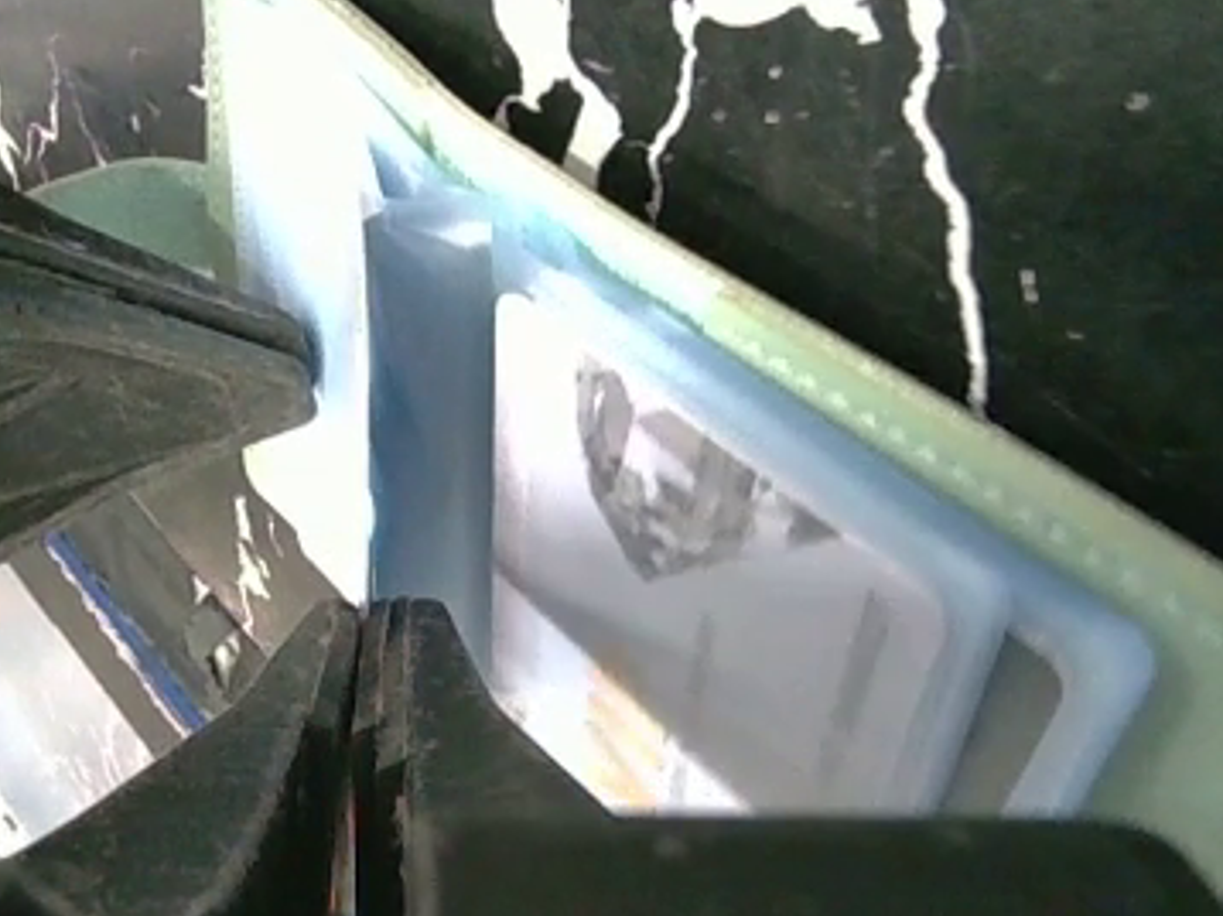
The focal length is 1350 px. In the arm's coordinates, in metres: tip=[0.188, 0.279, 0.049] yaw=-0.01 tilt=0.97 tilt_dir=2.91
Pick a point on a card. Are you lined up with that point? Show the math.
Card: at (432, 401)
Spot straight below the gripper: (478, 558)
Error right in the picture ≈ -0.009 m
Error up in the picture ≈ 0.018 m
Picture right, in the arm's axes = (cos(yaw), sin(yaw)) = (cos(-0.01), sin(-0.01)) = (1.000, -0.010)
Picture up, in the arm's axes = (-sin(yaw), cos(yaw)) = (0.010, 1.000)
Move = error right · picture right + error up · picture up = -0.009 · (1.000, -0.010) + 0.018 · (0.010, 1.000) = (-0.009, 0.018) m
Goal = tip + move = (0.188, 0.279) + (-0.009, 0.018) = (0.179, 0.297) m
Distance to move = √((-0.009)² + 0.018²) = 0.02012 m
Lined up (within 0.02 m)? 0.02012 ≥ 0.02, so no
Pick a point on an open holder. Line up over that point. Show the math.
Open holder: at (883, 623)
Spot straight below the gripper: (478, 558)
Error right in the picture ≈ 0.046 m
Error up in the picture ≈ 0.024 m, after correcting for the viewing angle (in raw pixels, the point is below the landing spot)
Picture right, in the arm's axes = (cos(yaw), sin(yaw)) = (cos(-0.01), sin(-0.01)) = (1.000, -0.010)
Picture up, in the arm's axes = (-sin(yaw), cos(yaw)) = (0.010, 1.000)
Move = error right · picture right + error up · picture up = 0.046 · (1.000, -0.010) + 0.024 · (0.010, 1.000) = (0.046, 0.024) m
Goal = tip + move = (0.188, 0.279) + (0.046, 0.024) = (0.234, 0.303) m
Distance to move = √(0.046² + 0.024²) = 0.052 m
Lined up before moving (within 0.02 m)? 0.052 ≥ 0.02, so no
